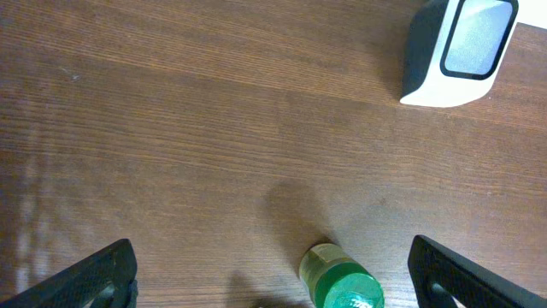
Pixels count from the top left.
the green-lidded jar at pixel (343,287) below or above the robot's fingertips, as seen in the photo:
below
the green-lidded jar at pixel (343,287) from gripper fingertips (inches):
8.3
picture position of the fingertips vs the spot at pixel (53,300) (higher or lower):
higher
